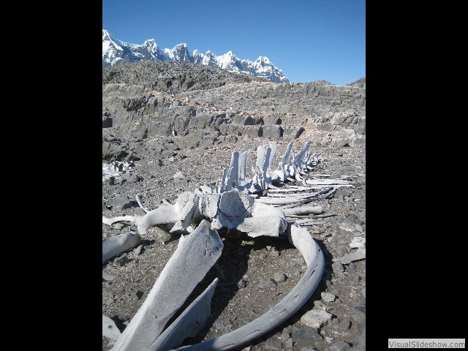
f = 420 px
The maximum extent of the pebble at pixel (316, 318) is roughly 0.27 meters.
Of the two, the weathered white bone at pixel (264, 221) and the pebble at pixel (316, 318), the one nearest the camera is the pebble.
